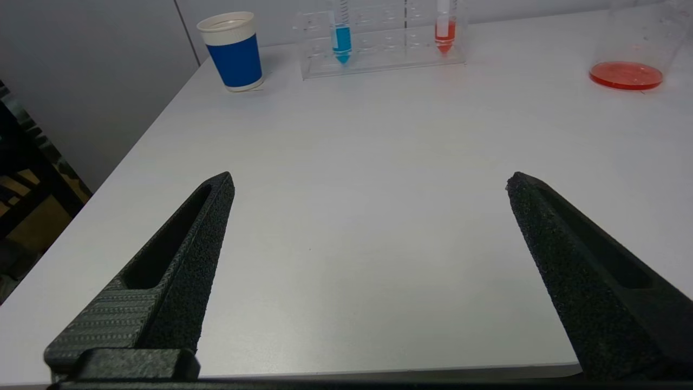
How far does the camera sit from the spot at [325, 221] in cm? Roughly is fine. Close to 30 centimeters.
Does the spot at [39, 318] or the spot at [82, 49] sit farther from the camera? The spot at [82, 49] is further.
From where the camera sits, does the spot at [502, 44] lie nearer than the spot at [616, 225]? (Y/N) N
distance from camera to the spot at [123, 300] in cm? Roughly is fine. Maybe 7 centimeters.
Camera-to-spot at [33, 102] range in cm? Roughly is fine. Approximately 77 centimeters.
